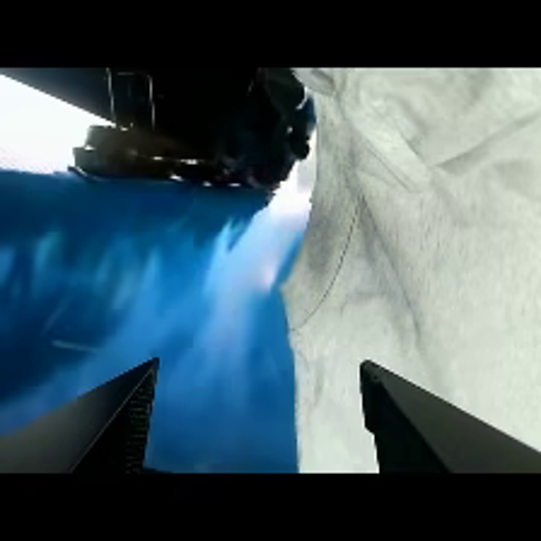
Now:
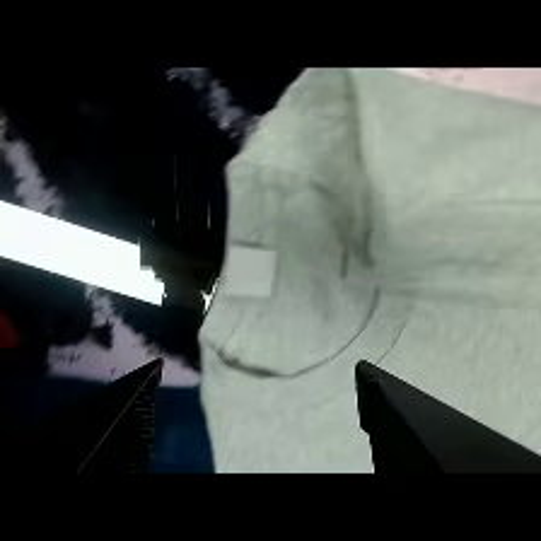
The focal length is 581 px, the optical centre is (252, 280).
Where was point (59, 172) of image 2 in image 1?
out of view
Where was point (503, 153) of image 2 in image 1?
out of view
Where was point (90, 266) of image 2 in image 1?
out of view
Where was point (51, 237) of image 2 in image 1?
out of view
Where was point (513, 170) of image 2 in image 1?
out of view
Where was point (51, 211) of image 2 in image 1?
out of view
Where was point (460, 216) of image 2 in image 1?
out of view
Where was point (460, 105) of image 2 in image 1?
out of view
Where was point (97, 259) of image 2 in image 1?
out of view
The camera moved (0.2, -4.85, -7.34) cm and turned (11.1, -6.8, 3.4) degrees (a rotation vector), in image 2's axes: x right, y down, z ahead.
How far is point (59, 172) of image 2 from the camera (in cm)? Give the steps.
In image 1: out of view, so can't triangulate
Estimated depth ≈ 33.8 cm
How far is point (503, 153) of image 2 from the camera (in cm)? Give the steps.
In image 1: out of view, so can't triangulate
Estimated depth ≈ 36.2 cm
